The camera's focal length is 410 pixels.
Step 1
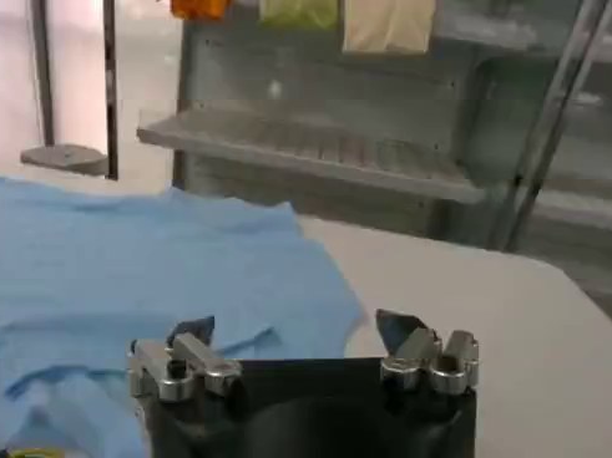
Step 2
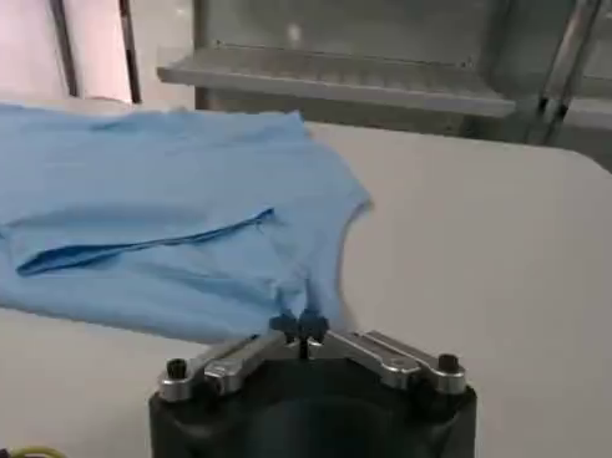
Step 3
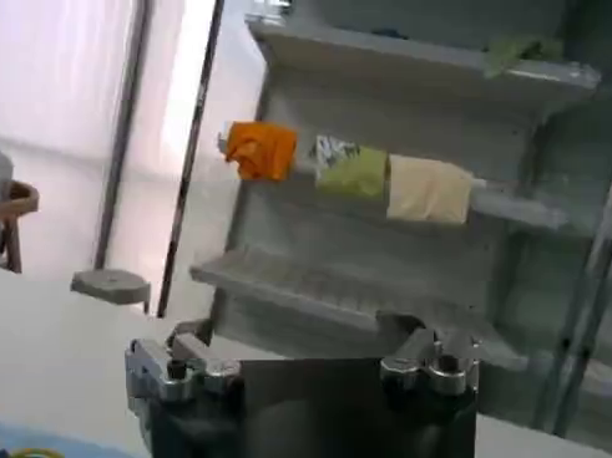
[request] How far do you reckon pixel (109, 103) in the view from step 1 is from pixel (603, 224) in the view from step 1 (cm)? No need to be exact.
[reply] ~123 centimeters
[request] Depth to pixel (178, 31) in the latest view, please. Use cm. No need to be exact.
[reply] ~174 centimeters
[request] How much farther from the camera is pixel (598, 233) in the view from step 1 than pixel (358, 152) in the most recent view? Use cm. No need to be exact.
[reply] 30 centimeters
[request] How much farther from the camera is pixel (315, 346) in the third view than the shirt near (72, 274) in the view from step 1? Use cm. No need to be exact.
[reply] 111 centimeters
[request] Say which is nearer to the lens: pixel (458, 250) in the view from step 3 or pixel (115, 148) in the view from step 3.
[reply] pixel (458, 250) in the view from step 3
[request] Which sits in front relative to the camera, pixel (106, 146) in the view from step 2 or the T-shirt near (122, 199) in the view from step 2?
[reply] the T-shirt near (122, 199) in the view from step 2
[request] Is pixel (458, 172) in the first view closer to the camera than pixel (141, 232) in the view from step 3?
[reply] yep
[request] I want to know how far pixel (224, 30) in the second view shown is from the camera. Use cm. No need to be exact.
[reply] ~137 centimeters
